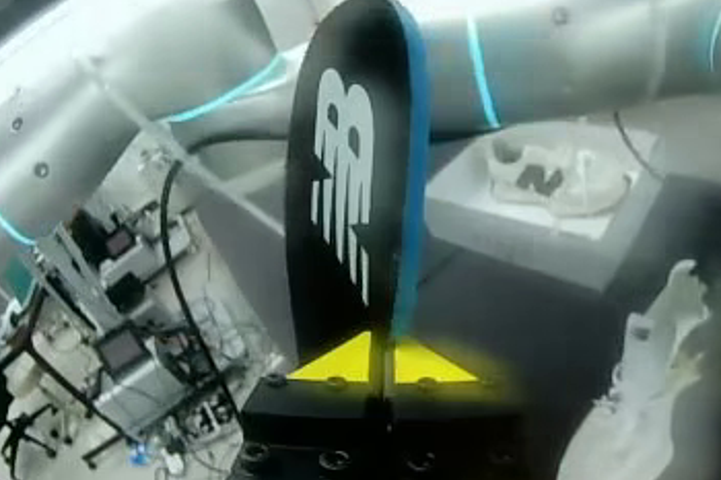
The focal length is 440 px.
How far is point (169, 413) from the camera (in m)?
1.663
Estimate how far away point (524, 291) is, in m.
0.632
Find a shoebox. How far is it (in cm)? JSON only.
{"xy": [573, 248], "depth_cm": 55.9}
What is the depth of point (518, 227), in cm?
62.9
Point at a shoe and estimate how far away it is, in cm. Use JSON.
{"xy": [563, 180], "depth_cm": 71.8}
